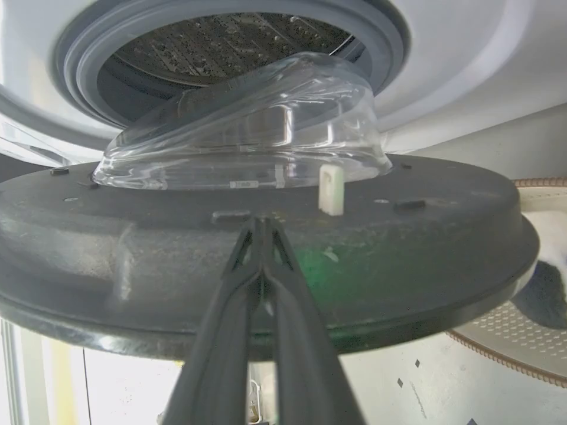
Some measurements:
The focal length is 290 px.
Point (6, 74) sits 19.1 cm from the camera.
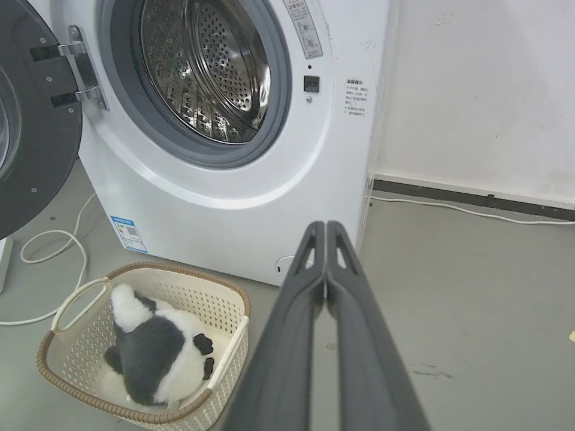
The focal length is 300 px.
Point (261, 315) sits 65.8 cm from the camera.
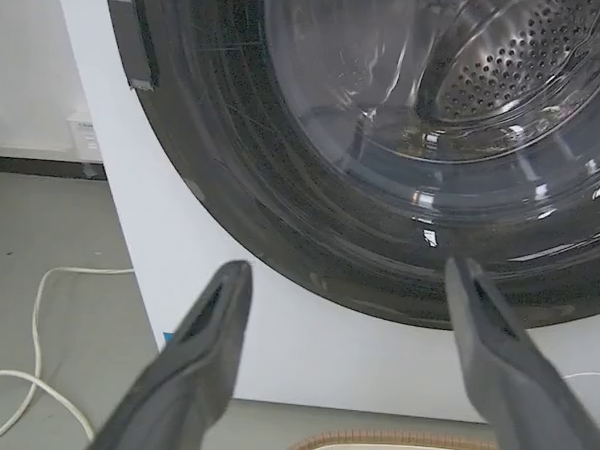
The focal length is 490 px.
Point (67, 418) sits 65.5 cm from the camera.
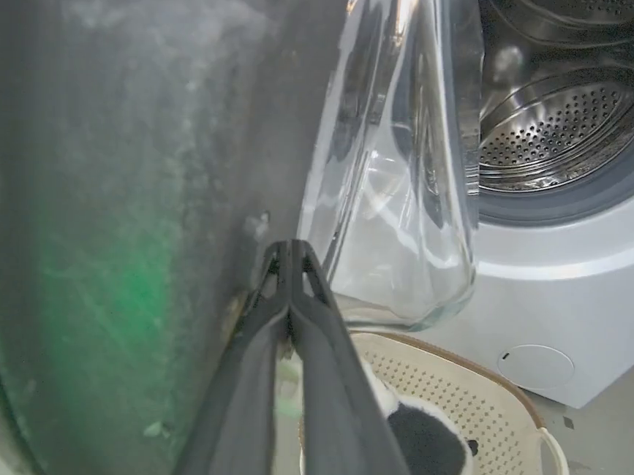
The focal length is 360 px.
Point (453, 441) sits 45.4 cm from the camera.
